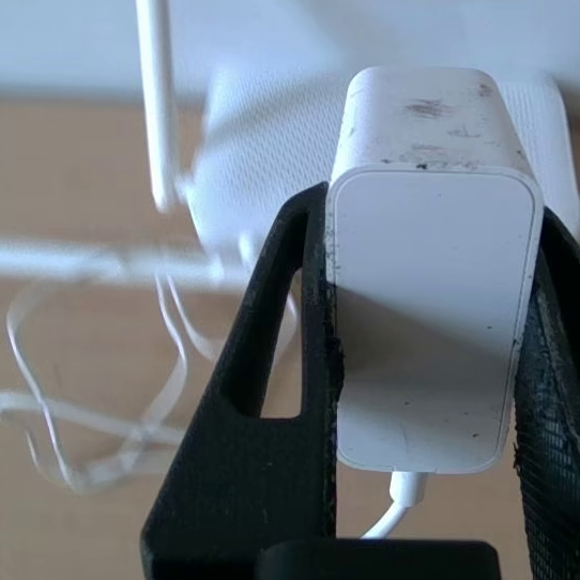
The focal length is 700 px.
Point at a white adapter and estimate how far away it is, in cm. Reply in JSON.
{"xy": [433, 196], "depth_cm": 9.7}
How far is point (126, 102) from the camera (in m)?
0.420
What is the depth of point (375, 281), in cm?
10.4
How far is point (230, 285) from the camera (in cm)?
35.1
